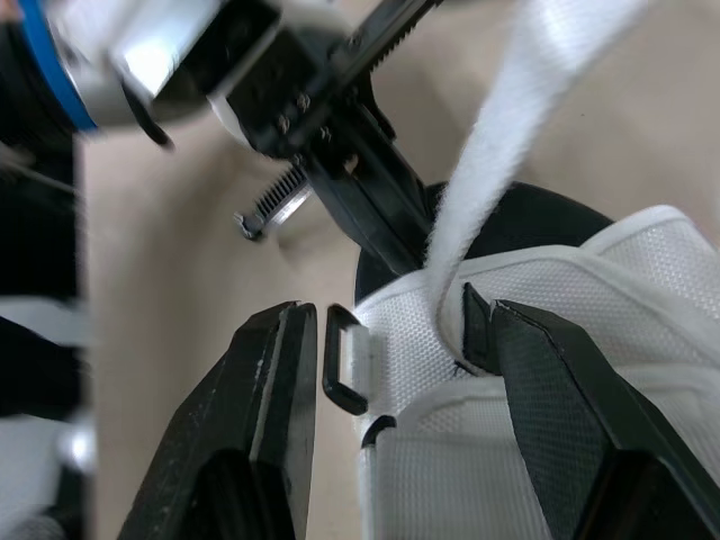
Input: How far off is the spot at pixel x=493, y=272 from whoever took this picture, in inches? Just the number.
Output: 5.0
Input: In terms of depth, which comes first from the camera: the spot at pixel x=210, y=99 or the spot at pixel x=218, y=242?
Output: spot at pixel x=210, y=99
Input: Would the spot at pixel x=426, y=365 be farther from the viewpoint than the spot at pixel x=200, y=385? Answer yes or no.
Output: Yes.
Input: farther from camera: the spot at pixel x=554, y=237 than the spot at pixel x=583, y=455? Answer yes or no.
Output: Yes.
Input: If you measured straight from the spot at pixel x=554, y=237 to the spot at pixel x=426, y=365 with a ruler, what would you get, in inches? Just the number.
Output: 2.1
